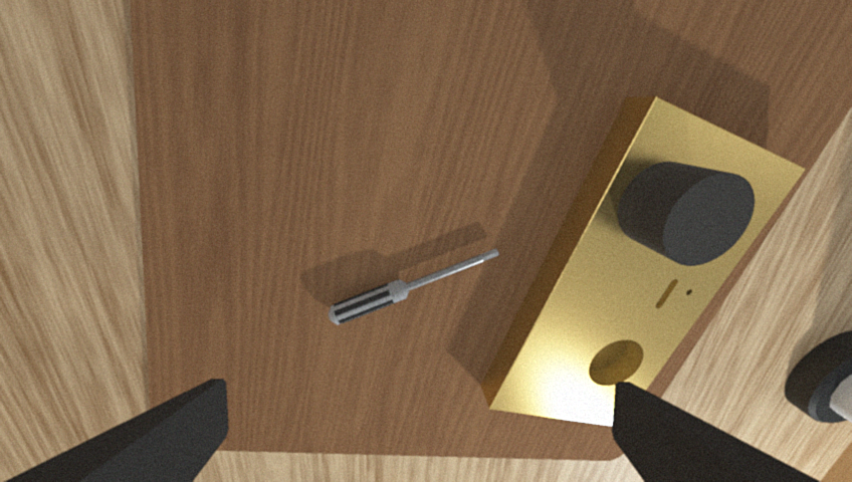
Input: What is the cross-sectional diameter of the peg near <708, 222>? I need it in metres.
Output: 0.05 m.
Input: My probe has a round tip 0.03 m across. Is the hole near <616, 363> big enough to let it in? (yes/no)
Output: Yes.
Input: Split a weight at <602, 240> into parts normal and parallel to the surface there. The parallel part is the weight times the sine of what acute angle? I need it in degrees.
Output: 0°.
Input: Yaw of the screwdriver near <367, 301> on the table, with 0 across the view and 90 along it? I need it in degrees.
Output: 20°.
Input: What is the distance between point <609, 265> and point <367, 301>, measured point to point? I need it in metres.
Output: 0.14 m.
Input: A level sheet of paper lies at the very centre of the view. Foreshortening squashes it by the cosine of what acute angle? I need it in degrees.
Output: 24°.
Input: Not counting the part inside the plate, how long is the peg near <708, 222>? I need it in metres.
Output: 0.03 m.
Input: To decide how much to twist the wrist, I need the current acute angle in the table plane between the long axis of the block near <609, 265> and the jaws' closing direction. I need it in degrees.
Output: 71°.
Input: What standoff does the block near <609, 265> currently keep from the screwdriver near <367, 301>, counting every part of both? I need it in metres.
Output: 0.03 m.
